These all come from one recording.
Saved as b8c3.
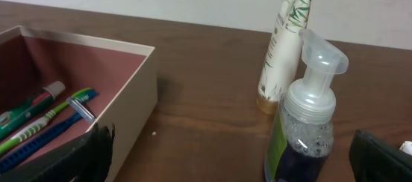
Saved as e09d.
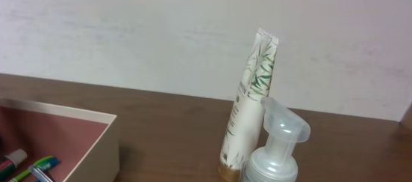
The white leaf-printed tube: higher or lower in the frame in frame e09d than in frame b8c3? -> Lower
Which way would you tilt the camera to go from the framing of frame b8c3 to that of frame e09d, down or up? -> Up
